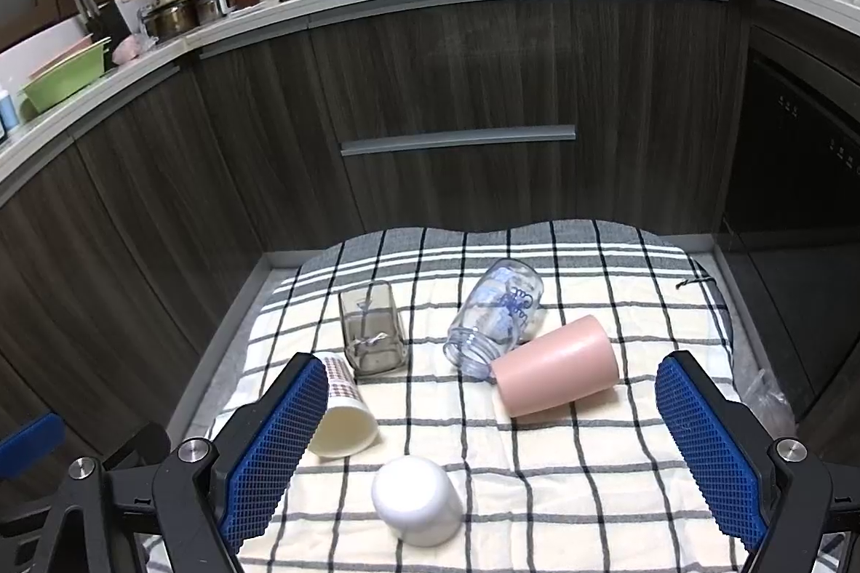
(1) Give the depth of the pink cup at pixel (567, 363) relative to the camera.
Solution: 385 millimeters.
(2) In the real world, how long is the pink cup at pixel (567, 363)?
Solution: 108 millimeters.
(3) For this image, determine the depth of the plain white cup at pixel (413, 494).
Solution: 294 millimeters.
